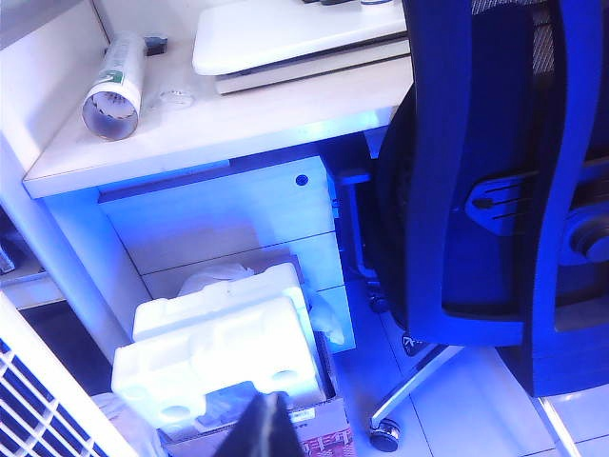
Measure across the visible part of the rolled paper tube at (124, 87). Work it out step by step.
True size ≈ 6.1 cm
Opposite edges: (94, 82), (141, 90)
Apparent size = √((141 − 94)² + (90 − 82)²) = 48 px
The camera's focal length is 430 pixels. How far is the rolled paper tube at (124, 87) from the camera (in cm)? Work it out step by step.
Depth = focal length × true size / apparent size = 430 × 6.1 / 48 = 54.6 cm
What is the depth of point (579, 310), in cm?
61.3
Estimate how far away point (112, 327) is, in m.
0.654
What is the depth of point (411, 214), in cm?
53.4
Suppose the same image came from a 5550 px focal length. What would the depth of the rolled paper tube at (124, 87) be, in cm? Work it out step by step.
Depth = focal length × true size / apparent size = 5550 × 6.1 / 48 = 705.3 cm
